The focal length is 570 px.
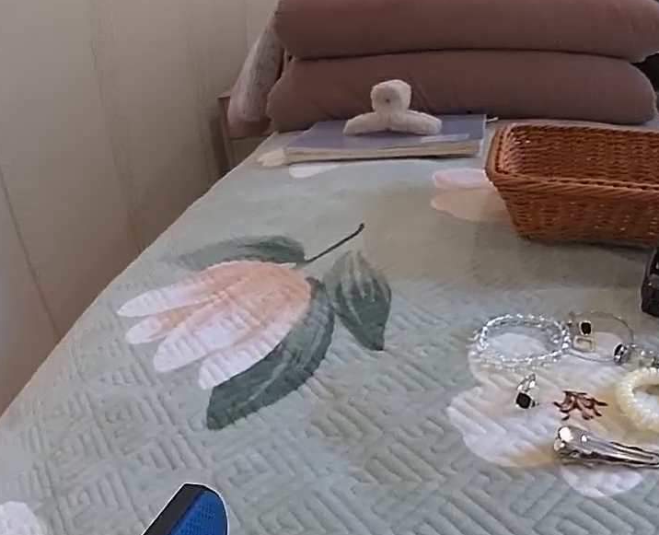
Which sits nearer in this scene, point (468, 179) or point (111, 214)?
point (468, 179)

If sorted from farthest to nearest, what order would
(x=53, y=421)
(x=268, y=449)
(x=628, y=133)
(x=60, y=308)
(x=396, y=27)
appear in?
(x=60, y=308)
(x=396, y=27)
(x=628, y=133)
(x=53, y=421)
(x=268, y=449)

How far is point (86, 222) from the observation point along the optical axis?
54.18 inches

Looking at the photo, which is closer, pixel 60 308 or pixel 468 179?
pixel 468 179

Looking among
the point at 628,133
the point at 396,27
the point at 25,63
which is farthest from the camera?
the point at 25,63

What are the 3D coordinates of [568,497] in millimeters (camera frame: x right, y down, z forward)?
(108, 108, 232)

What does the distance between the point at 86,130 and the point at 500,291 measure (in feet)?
4.22

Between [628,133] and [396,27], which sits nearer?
[628,133]

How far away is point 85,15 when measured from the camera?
129.3 centimetres

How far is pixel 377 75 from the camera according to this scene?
33.09 inches

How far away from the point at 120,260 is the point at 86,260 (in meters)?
0.14

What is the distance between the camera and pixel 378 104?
753 millimetres

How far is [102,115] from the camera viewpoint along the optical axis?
1.41m

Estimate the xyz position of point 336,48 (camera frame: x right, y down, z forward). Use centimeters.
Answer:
(-0.3, -34.5, 85.6)

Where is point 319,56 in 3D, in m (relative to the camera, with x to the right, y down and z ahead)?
(-0.028, -0.338, 0.876)

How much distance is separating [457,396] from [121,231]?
1.39m

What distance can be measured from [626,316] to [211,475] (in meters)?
0.28

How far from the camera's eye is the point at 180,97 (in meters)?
1.78

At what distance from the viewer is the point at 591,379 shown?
0.979ft

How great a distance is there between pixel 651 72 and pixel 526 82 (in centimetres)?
36.8

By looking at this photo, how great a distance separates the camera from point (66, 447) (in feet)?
1.08

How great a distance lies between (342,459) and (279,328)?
13.7 centimetres

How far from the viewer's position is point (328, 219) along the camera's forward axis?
559 millimetres
